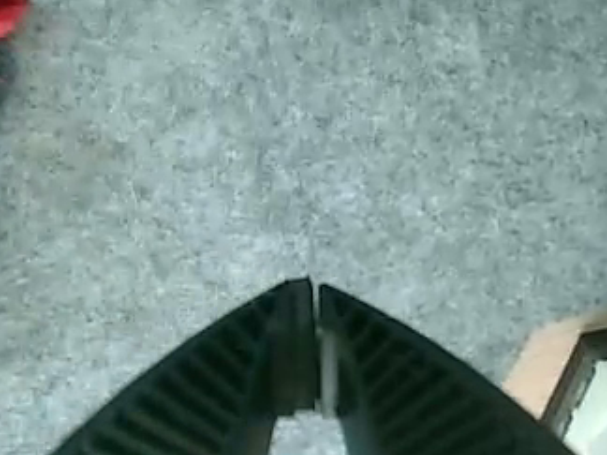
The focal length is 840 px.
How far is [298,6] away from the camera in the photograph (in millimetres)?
177

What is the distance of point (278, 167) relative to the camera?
0.640ft

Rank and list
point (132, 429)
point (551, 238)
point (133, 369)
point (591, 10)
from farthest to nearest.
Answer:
point (133, 369)
point (551, 238)
point (591, 10)
point (132, 429)

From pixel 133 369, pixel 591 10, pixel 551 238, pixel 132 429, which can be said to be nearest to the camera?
pixel 132 429

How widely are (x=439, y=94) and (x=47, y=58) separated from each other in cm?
8.5

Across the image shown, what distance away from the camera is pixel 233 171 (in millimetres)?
196

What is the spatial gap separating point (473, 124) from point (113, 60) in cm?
8.0

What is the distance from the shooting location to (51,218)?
205 millimetres

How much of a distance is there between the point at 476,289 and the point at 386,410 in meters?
0.112

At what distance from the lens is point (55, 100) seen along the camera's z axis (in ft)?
0.622

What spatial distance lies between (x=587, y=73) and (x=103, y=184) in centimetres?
11.3

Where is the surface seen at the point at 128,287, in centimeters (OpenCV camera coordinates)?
(-4.3, 1.4, 21.3)

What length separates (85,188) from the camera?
20.0 cm

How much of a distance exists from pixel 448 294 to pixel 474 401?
0.370 ft

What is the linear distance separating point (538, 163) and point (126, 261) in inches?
3.97

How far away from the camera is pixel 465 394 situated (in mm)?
98

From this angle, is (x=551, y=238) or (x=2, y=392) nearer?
(x=551, y=238)

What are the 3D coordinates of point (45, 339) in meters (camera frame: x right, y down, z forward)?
(-0.065, 0.028, 0.223)

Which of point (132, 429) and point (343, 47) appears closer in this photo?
point (132, 429)

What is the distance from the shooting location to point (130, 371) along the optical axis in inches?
8.87

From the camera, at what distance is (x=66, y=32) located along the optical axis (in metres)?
0.182

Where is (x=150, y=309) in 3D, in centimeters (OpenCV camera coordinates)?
(-3.8, 2.0, 21.6)

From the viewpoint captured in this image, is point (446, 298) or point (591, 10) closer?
point (591, 10)
